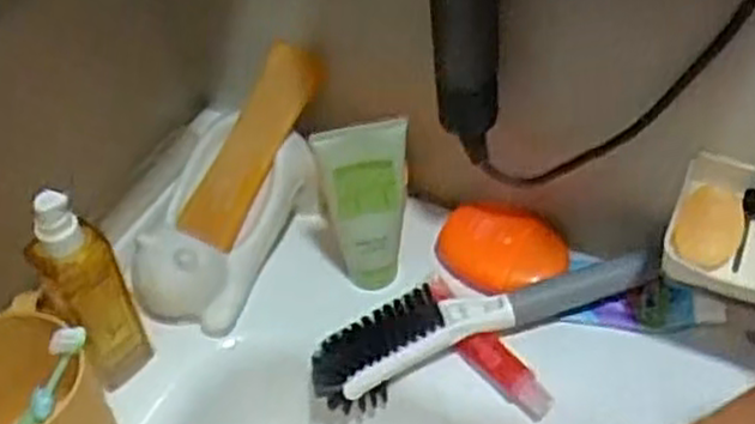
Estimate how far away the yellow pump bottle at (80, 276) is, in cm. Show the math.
Edges: (39, 191), (120, 386)
True size: about 12.8 cm
Size in pixels = sqrt((120 - 39)^2 + (386 - 191)^2) = 211 px
Focal length: about 890 px
Depth = focal length * true size / size in pixels = 890 * 12.8 / 211 = 54.0 cm
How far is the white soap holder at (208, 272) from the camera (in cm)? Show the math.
Edges: (293, 132), (164, 322)
True size: about 16.4 cm
Size in pixels = sqrt((293 - 164)^2 + (322 - 132)^2) = 230 px
Depth = focal length * true size / size in pixels = 890 * 16.4 / 230 = 63.5 cm
